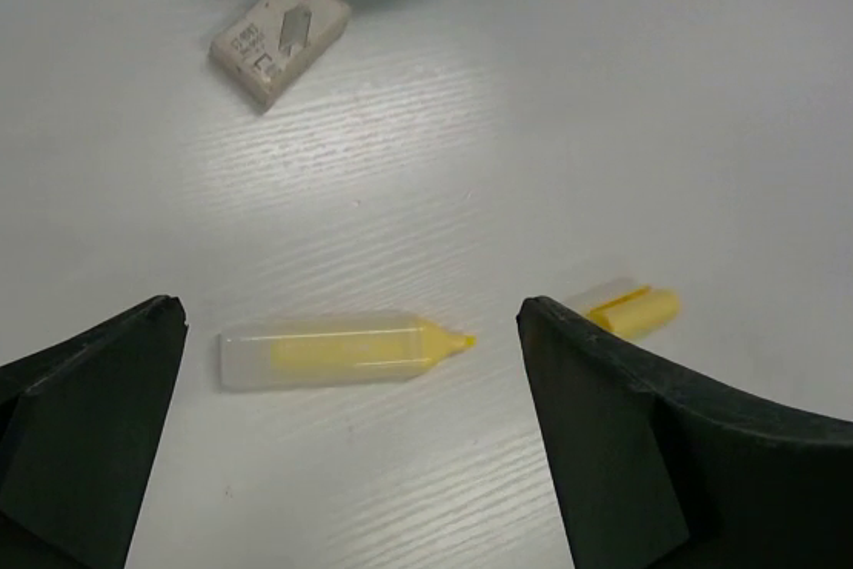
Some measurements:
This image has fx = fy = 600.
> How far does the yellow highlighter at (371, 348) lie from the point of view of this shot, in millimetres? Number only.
237
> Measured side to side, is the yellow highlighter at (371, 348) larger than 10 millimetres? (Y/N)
Y.
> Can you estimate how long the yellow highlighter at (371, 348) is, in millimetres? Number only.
104
